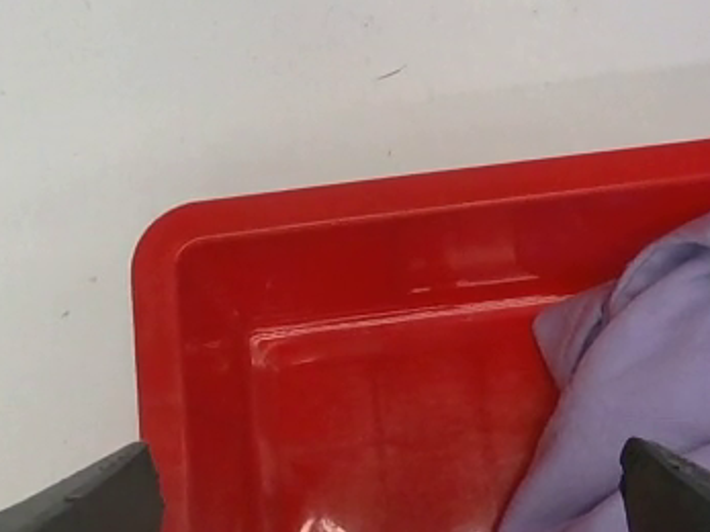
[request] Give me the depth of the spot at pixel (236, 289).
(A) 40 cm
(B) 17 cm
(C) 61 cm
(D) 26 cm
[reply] D
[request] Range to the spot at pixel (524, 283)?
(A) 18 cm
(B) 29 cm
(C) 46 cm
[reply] B
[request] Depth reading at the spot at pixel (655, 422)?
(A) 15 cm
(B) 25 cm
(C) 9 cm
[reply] B
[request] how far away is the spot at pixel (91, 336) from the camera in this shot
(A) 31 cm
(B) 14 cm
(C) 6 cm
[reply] A
